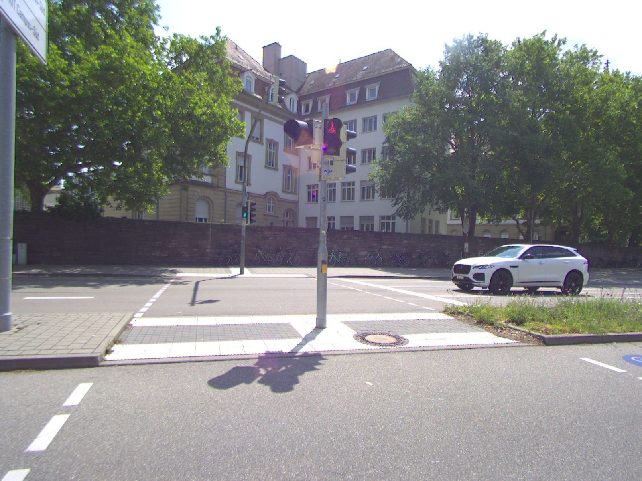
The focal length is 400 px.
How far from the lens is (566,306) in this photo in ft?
27.2

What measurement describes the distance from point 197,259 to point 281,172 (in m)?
23.9

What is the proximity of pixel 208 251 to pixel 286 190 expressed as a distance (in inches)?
923

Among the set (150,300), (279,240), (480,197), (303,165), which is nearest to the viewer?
(150,300)

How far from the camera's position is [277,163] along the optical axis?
42.9 metres

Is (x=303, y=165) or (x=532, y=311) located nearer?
(x=532, y=311)

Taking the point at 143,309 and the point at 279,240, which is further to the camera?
the point at 279,240

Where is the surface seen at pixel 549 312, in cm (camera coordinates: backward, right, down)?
(-736, 413, 125)

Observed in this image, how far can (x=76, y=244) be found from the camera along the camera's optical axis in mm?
18912

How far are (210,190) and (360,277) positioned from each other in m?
22.3

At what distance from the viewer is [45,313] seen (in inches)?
237

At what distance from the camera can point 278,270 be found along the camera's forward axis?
19.6 meters

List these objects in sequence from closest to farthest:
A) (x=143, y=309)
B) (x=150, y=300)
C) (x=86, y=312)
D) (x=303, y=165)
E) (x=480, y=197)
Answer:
(x=86, y=312)
(x=143, y=309)
(x=150, y=300)
(x=480, y=197)
(x=303, y=165)

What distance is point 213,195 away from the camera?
35.6m

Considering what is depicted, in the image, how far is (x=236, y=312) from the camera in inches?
281

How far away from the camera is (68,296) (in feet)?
29.3

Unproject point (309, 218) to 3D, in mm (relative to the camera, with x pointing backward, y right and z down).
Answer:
(-44490, -1321, -2365)

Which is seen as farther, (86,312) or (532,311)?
(532,311)

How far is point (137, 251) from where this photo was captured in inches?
792

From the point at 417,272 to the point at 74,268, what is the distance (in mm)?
16433

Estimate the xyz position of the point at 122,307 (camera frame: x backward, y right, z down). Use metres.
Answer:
(-7.46, -3.84, 1.25)

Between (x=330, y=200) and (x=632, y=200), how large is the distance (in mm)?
27548

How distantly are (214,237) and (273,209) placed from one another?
20909 mm
